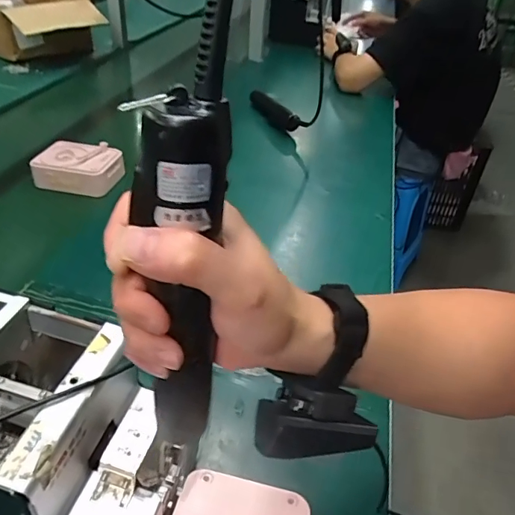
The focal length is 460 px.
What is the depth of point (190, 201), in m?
0.226
